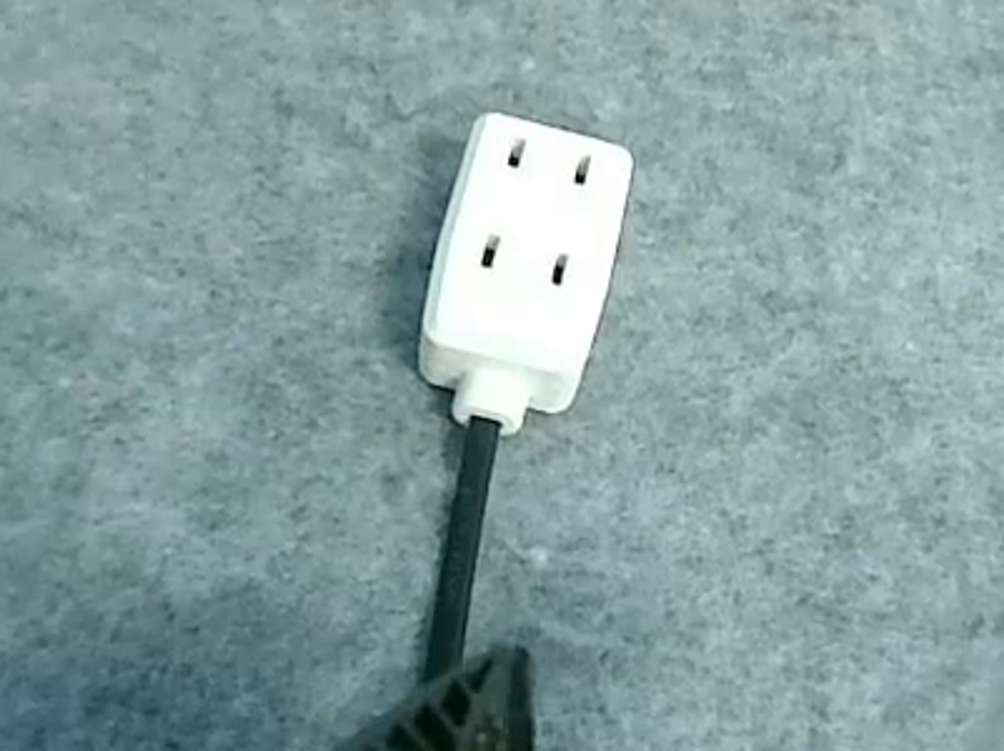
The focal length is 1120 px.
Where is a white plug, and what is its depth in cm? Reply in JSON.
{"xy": [527, 251], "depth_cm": 19.4}
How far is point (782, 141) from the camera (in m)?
0.244
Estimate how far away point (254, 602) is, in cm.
17.5
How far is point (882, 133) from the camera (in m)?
0.252
